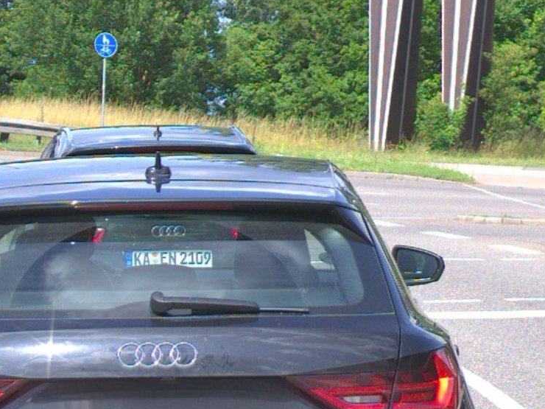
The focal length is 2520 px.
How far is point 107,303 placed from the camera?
25.1 feet

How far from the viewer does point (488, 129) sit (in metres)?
63.5

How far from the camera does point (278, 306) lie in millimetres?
6543

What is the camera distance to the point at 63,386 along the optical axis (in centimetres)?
617

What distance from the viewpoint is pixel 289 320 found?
6263 millimetres

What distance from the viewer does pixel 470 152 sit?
188 ft

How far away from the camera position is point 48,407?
6.21m

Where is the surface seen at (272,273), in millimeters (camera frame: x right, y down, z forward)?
(-1, 192, 7082)

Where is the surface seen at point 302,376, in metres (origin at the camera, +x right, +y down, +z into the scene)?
(0.07, 0.42, 6.18)

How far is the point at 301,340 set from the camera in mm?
6195

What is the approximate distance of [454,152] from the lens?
57128mm
